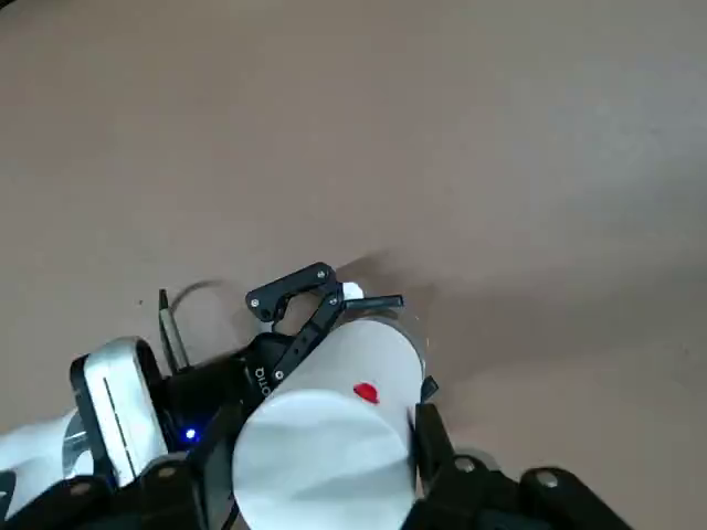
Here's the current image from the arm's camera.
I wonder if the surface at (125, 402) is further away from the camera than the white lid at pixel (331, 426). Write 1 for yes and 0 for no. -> 1
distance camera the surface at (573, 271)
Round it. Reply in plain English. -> Its depth is about 30 centimeters.
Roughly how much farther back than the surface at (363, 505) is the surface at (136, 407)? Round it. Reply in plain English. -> Roughly 8 centimeters.
